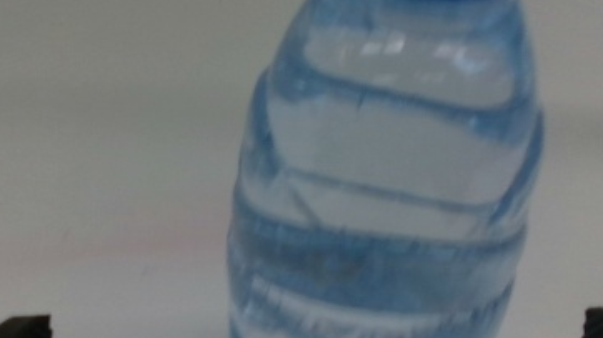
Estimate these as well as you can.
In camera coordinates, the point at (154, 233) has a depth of 10.5 inches.
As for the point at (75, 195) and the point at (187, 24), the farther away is the point at (187, 24).
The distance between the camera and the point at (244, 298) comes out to 9.7 inches.
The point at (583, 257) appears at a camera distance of 10.7 inches.
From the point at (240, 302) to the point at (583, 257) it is 4.8 inches.
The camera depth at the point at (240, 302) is 9.6 inches.
